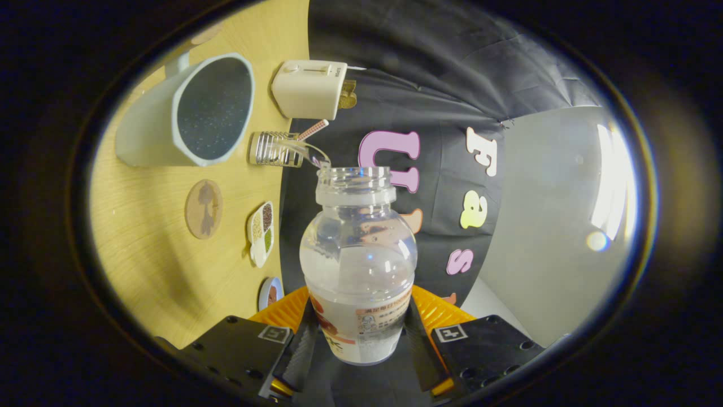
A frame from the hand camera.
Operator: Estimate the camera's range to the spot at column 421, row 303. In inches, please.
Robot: 4.1
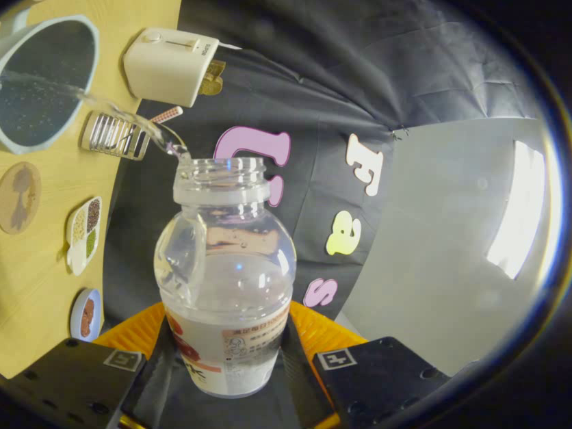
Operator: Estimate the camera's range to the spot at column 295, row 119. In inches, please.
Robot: 35.3
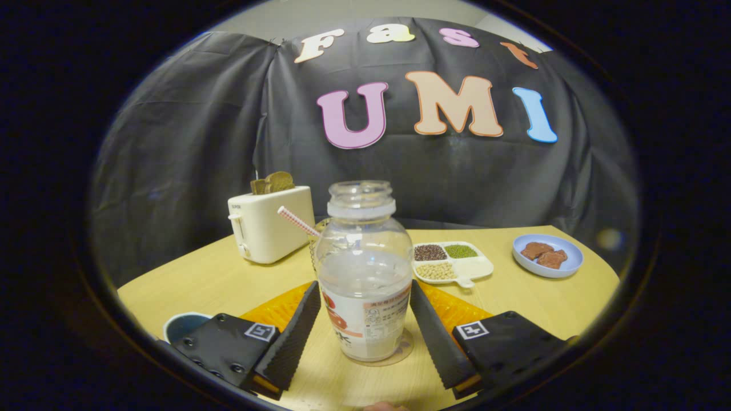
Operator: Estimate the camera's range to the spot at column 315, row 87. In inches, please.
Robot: 24.9
